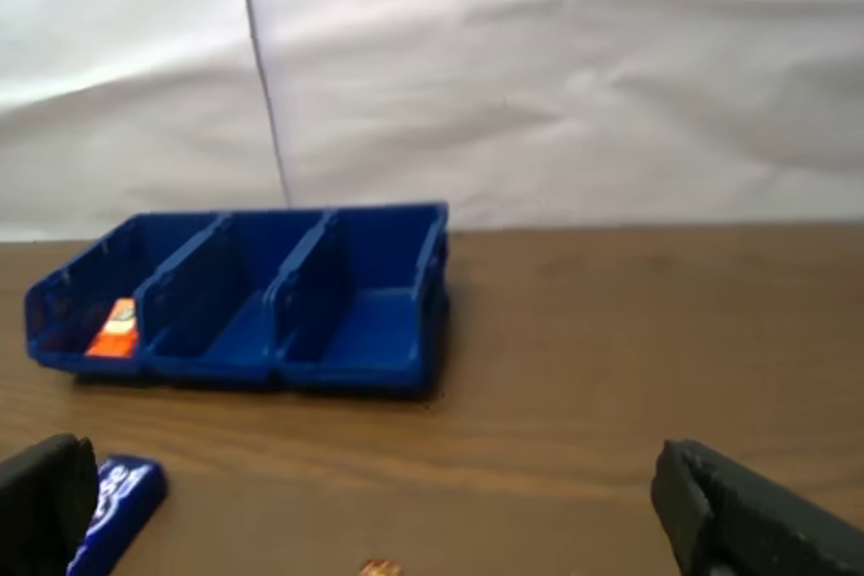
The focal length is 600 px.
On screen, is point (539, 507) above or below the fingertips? below
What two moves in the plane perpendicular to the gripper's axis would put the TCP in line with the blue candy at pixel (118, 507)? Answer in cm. 14.2cm to the left; 19.2cm down
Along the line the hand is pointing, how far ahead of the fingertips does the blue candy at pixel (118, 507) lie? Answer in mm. 140mm
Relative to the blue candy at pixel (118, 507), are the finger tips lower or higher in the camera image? higher
